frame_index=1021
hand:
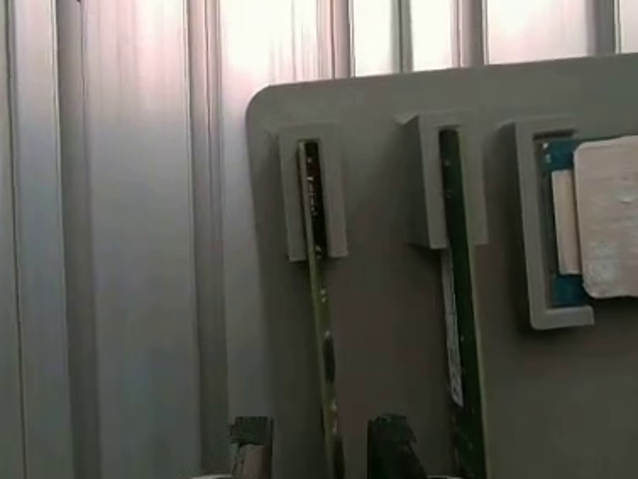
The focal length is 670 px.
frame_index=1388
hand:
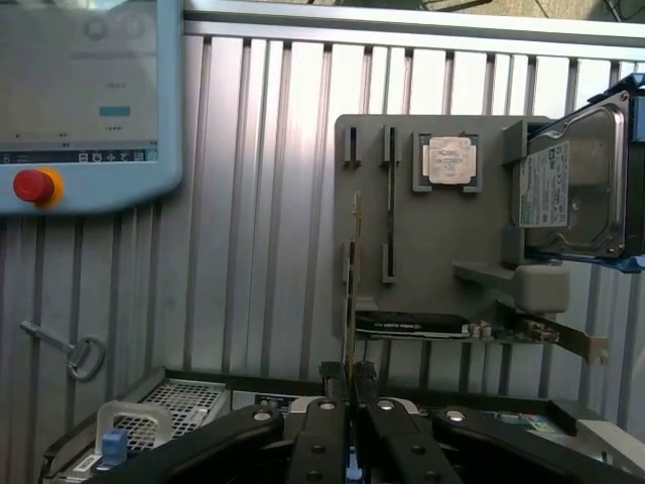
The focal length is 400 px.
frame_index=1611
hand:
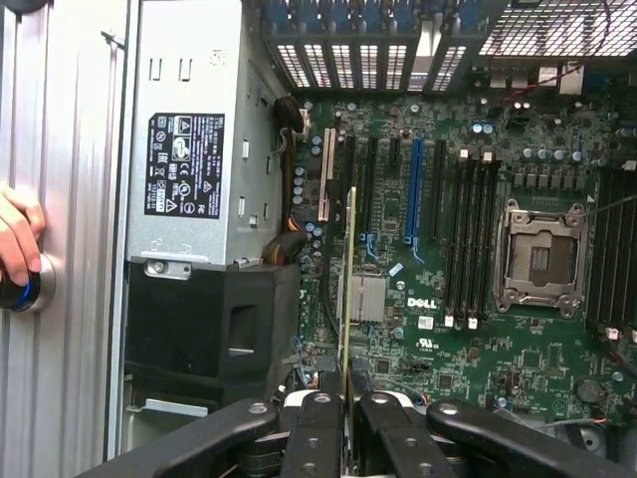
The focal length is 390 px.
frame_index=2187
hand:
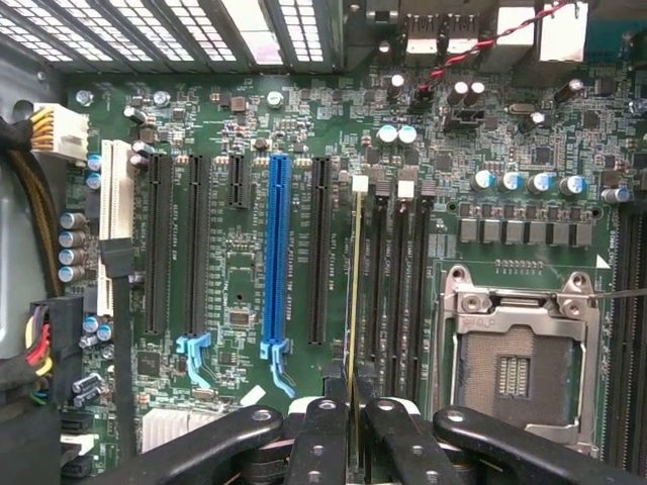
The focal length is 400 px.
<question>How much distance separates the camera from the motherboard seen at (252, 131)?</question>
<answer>0.199 m</answer>
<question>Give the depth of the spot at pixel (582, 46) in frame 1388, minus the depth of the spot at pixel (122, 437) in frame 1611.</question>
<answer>0.110 m</answer>
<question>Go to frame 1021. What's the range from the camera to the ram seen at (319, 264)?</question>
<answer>0.178 m</answer>
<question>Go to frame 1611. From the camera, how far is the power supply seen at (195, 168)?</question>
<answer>0.243 m</answer>
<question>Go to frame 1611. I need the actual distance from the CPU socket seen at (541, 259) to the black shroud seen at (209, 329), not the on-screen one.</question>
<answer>0.292 m</answer>
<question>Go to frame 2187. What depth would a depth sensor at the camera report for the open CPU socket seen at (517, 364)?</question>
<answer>0.190 m</answer>
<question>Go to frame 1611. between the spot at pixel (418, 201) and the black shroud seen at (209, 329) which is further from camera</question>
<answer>the spot at pixel (418, 201)</answer>
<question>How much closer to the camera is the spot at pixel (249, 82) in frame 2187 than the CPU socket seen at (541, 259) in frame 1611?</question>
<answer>0.151 m</answer>
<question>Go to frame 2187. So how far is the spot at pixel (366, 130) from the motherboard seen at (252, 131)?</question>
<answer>0.057 m</answer>
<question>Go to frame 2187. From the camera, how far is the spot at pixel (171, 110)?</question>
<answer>0.202 m</answer>
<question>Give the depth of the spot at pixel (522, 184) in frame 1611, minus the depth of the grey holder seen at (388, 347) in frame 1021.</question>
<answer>0.156 m</answer>
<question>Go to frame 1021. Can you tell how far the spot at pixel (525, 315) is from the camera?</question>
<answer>0.192 m</answer>
